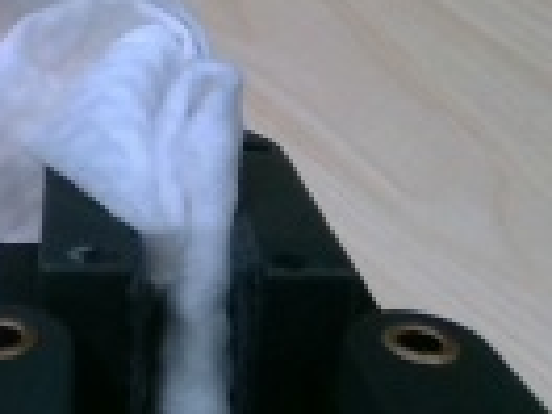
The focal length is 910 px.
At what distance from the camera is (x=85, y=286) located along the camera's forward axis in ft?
0.242

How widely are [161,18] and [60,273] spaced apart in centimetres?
5.0

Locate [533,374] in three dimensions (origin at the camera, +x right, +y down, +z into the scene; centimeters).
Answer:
(5.3, 3.6, 21.8)

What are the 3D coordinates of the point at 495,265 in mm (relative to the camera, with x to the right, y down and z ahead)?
(50, 13, 234)

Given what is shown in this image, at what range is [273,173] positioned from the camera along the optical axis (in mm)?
94

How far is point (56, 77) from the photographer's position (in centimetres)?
10.2

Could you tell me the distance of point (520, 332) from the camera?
8.82 inches

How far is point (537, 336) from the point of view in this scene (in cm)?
22.4

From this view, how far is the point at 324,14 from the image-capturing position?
0.280 m

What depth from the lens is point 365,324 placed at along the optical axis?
0.076 meters

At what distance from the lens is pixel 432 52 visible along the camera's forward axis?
273mm

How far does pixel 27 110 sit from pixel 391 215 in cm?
15.2

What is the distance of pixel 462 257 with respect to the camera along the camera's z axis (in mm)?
234

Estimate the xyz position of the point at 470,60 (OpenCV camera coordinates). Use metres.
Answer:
(0.053, -0.042, 0.273)
